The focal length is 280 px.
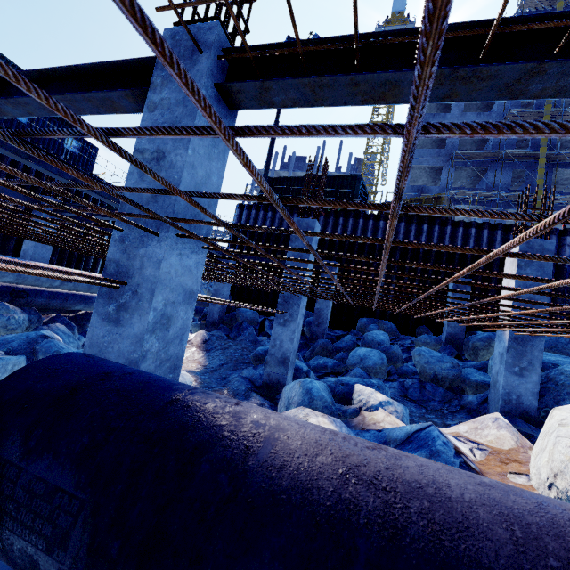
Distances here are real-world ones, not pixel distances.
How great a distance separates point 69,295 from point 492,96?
11.3 m

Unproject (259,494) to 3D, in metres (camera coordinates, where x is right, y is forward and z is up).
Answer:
(-0.06, 0.71, -0.52)

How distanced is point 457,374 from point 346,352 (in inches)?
141

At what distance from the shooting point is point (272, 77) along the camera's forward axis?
2.66 metres

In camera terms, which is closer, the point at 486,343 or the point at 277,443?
the point at 277,443

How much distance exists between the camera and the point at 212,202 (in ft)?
9.61

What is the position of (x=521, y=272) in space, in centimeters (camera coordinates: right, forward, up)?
(489, 590, 25)

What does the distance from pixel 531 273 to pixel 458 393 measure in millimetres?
3659

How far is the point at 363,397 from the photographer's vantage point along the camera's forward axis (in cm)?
495

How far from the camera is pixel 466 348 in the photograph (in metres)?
10.1

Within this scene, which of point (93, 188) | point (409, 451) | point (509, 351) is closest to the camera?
point (93, 188)

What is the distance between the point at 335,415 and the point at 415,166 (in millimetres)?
32796

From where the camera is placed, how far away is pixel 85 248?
18.1 feet

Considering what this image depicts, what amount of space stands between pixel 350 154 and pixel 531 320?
60.6 m

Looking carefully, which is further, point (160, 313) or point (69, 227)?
point (69, 227)

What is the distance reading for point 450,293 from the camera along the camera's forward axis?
10.9m

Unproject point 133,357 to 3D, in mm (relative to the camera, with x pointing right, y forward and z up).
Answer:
(-1241, 2330, -593)

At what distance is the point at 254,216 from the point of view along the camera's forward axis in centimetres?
1628

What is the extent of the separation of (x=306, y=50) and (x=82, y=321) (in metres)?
11.7

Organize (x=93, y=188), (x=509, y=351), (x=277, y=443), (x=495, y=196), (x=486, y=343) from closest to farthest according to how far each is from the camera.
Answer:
(x=277, y=443) → (x=93, y=188) → (x=509, y=351) → (x=486, y=343) → (x=495, y=196)

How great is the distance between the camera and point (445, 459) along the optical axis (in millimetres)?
2646

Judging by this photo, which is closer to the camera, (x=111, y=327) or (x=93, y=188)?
(x=93, y=188)

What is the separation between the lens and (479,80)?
2.10m
